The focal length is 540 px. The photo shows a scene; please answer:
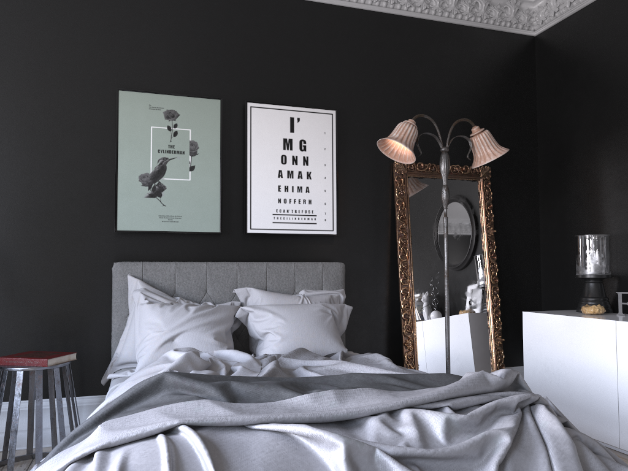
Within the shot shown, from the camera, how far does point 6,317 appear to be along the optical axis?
3.81 m

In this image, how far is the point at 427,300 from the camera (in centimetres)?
469

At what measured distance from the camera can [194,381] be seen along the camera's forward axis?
2.15m

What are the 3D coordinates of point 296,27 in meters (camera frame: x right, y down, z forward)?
(-0.15, -1.84, 4.58)

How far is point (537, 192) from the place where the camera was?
17.3ft

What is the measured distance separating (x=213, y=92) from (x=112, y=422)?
9.98 ft

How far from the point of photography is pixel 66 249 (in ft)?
12.9

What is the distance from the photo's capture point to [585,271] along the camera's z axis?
4.34 meters

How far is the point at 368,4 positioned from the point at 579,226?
2692 mm

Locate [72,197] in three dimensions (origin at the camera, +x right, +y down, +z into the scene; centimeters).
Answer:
(-176, -36, 397)

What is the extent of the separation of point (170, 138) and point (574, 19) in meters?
3.70

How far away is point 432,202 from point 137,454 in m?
3.67

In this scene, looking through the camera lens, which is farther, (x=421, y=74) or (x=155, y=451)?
(x=421, y=74)

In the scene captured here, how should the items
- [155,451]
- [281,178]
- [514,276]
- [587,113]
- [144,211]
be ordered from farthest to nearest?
[514,276]
[587,113]
[281,178]
[144,211]
[155,451]

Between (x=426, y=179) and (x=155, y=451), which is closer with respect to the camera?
(x=155, y=451)

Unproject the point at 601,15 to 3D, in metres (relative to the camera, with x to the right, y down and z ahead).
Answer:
(2.42, -1.94, 4.58)

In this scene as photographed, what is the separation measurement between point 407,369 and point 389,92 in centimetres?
274

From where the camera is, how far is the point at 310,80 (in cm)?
459

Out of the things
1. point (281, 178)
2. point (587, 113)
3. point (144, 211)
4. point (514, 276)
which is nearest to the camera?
point (144, 211)

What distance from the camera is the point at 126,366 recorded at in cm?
362

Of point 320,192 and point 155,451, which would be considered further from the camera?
point 320,192

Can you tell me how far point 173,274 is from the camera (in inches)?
158

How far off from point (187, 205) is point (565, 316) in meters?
2.97
